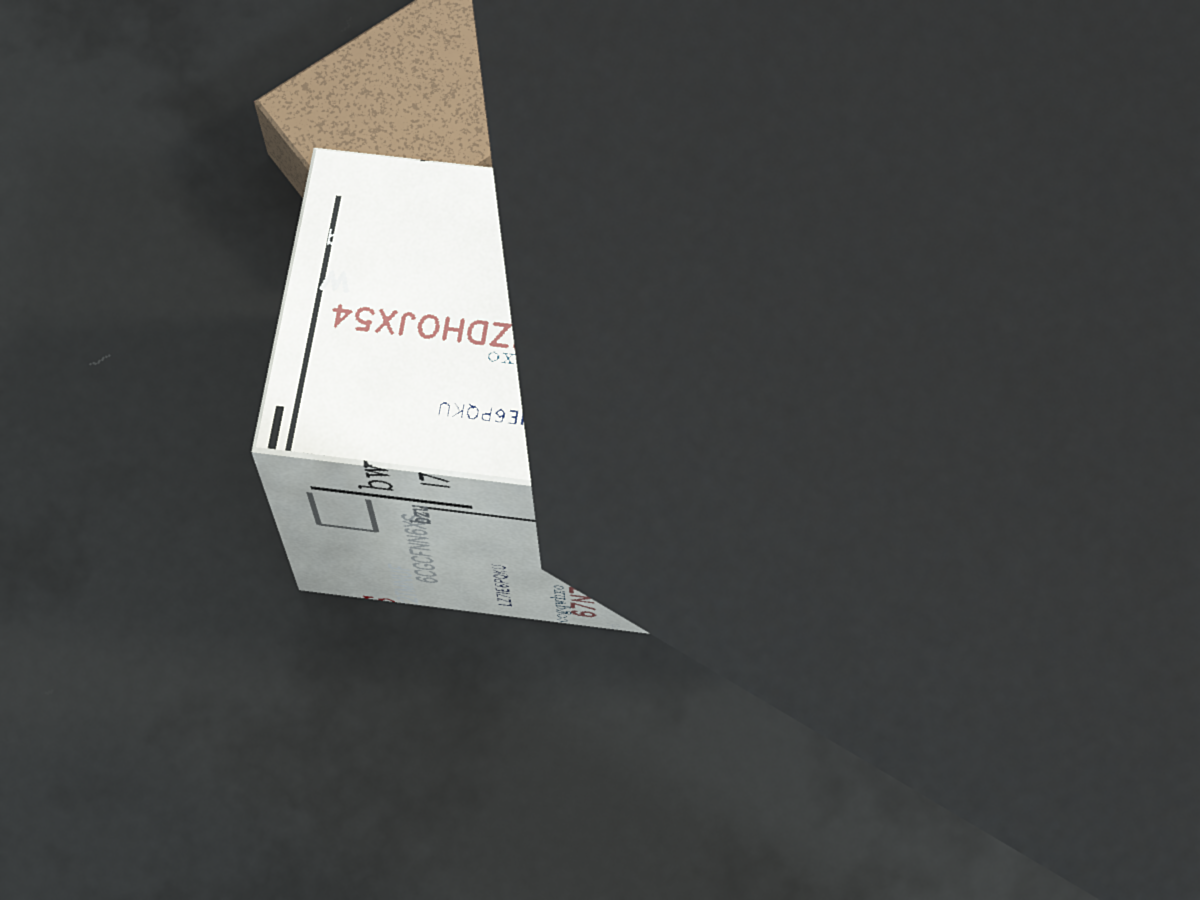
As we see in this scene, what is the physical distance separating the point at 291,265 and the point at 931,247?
253 millimetres

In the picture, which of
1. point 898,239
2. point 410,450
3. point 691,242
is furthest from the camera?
point 410,450

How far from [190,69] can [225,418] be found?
89 mm

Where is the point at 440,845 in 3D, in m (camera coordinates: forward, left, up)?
(0.592, 0.033, -0.081)

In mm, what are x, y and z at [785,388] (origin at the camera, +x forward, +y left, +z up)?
(385, -25, 8)

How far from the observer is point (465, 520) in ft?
1.844

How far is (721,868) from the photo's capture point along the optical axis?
0.588 m

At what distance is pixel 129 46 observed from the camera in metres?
0.669

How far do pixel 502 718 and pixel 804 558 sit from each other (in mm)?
179

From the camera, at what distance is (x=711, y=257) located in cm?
36.4

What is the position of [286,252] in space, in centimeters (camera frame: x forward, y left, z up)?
(64.7, 7.0, 4.4)

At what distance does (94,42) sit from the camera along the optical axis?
0.669m

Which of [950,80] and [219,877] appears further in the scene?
[219,877]

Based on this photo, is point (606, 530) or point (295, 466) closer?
point (606, 530)

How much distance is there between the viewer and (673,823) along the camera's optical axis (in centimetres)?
59.2

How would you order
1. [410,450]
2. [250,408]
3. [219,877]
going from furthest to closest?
[250,408] → [219,877] → [410,450]

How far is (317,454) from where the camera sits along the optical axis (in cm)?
54.3

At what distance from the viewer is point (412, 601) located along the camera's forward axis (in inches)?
24.02

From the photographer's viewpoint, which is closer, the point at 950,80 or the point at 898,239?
the point at 950,80

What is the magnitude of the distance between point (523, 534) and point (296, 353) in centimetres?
5.7

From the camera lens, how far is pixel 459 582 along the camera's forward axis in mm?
595

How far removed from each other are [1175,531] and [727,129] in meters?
0.076

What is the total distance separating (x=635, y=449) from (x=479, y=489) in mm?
112
